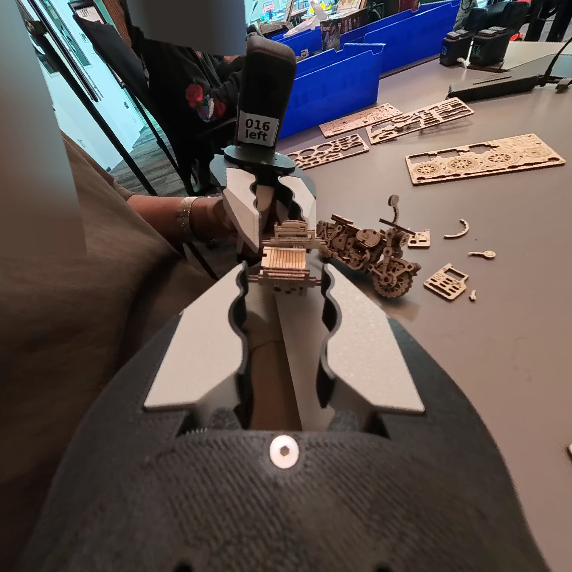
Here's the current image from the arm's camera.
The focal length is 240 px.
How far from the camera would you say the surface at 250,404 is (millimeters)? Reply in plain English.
209 mm from the camera.

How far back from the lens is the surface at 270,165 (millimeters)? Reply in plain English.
Its depth is about 227 mm.

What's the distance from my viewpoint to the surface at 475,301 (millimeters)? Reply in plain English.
Somewhere near 210 mm.

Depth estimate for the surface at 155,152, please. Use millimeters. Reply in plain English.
About 3701 mm.

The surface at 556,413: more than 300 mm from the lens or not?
No.

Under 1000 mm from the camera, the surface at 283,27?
No.

